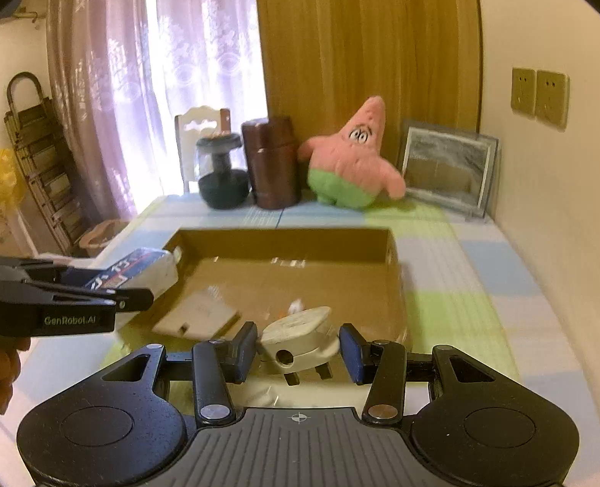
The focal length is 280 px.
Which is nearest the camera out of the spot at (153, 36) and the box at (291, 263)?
The box at (291, 263)

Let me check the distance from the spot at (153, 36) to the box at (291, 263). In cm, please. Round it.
164 cm

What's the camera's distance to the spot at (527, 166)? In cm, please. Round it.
38 cm

